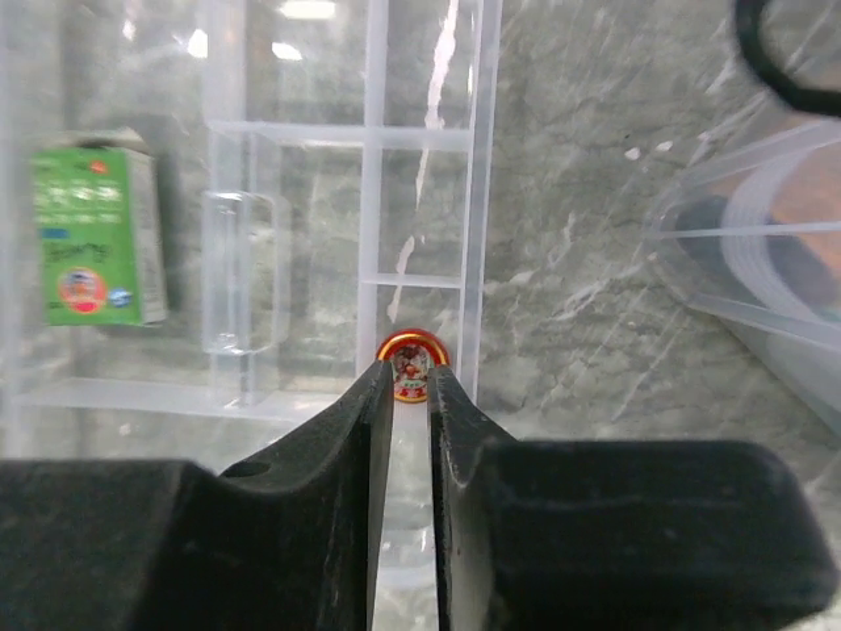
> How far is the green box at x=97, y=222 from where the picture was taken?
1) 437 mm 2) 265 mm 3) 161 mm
3) 161 mm
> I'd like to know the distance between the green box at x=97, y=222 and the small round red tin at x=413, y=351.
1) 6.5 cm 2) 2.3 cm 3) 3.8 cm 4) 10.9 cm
4) 10.9 cm
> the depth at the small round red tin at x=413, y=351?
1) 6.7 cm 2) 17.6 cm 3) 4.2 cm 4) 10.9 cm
2) 17.6 cm
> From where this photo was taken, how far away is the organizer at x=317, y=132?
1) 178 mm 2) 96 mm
1) 178 mm
